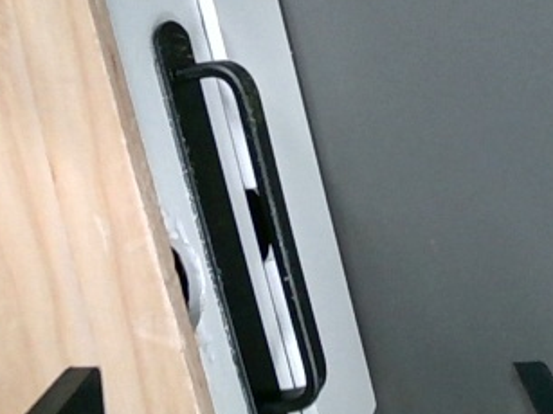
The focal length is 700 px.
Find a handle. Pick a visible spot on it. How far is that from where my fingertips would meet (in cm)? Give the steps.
Where the fingertips would meet: at (309, 410), depth: about 16.4 cm
Handle: at (181, 76), depth: about 30.0 cm
Ahead = object depth - fingertip depth = 30.0 - 16.4 = 13.6 cm
Right of the fingertips: about -6.4 cm
Down from the fingertips: about -9.2 cm
Total distance = sqrt(ahead^2 + right^2 + down^2) = sqrt(13.6^2 + (-6.4)^2 + (-9.2)^2) = 17.6 cm
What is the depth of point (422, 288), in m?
0.467
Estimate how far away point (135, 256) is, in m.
0.267
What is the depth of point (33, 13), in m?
0.257
